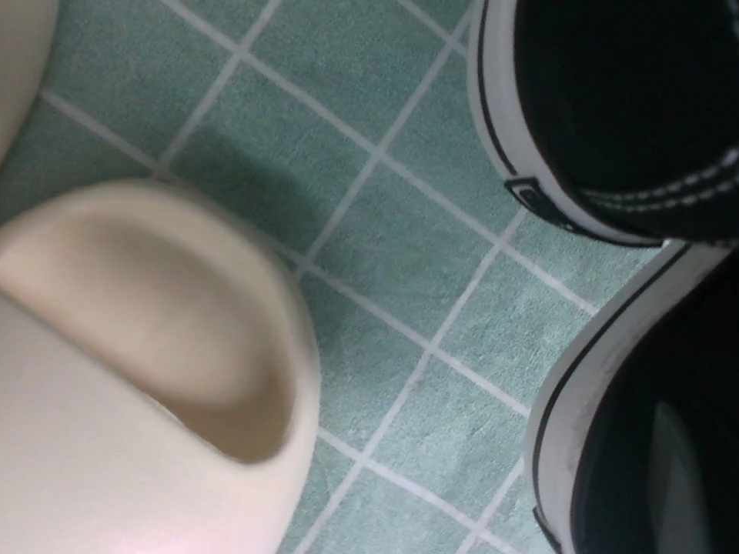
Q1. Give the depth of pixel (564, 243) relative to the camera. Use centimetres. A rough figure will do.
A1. About 22 centimetres from the camera.

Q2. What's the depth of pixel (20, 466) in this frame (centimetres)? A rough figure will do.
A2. Roughly 14 centimetres.

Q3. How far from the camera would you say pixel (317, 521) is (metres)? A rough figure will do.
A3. It's about 0.22 metres away.

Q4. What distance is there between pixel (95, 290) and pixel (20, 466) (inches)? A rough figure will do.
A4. My estimate is 2 inches.

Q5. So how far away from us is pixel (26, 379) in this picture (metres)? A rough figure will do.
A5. 0.15 metres, roughly.

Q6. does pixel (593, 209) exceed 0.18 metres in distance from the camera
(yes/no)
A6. No

